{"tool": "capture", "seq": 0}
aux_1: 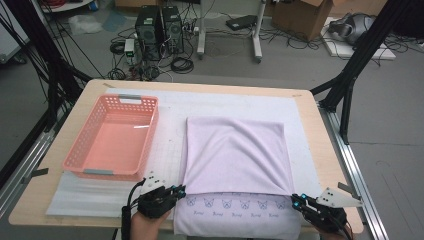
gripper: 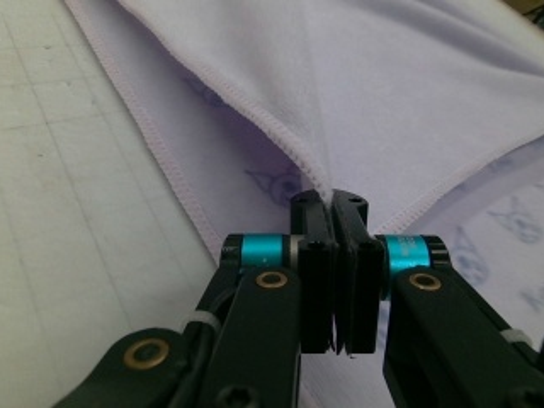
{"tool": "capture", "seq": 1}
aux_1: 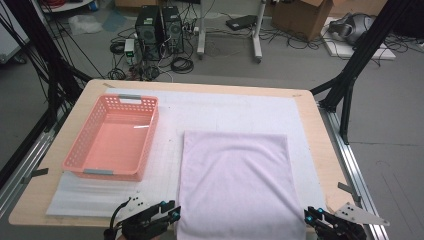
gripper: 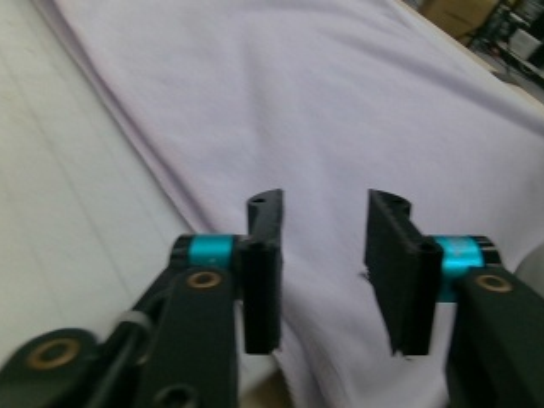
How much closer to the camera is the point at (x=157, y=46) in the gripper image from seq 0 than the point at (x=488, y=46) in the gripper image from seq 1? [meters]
2.472m

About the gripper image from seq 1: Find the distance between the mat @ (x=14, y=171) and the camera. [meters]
around 0.144m

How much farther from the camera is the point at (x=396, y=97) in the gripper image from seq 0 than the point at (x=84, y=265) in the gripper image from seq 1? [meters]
0.088m

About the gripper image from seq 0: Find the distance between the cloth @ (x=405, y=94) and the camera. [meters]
around 0.221m

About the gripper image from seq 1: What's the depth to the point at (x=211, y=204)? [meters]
around 0.161m

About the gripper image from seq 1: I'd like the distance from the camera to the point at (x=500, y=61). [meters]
around 2.709m

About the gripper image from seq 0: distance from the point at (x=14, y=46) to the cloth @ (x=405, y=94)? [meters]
around 0.201m

